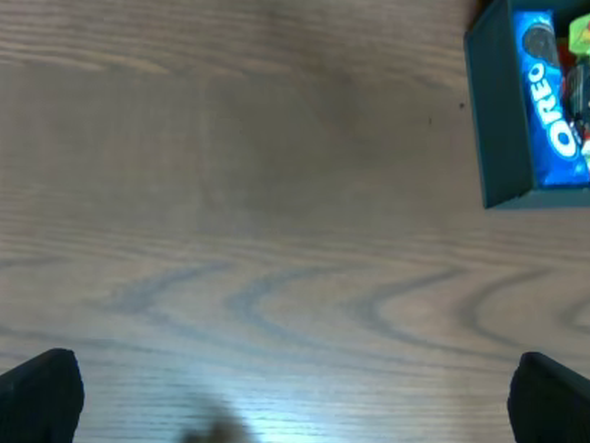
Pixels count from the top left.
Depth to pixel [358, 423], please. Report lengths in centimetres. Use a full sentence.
Relative to the camera, pixel [358, 423] sits at a depth of 40.8 centimetres.
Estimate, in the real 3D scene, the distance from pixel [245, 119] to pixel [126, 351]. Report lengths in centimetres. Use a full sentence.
The estimated distance from pixel [126, 351] to pixel [245, 119] is 23.5 centimetres.
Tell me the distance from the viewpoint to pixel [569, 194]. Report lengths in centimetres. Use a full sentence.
In this image, the depth of pixel [569, 194] is roughly 38.3 centimetres.
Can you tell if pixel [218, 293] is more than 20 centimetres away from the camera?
yep
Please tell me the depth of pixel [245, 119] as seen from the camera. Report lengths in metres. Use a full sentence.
Pixel [245, 119] is at a depth of 0.445 metres.
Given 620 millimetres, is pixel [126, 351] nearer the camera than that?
yep
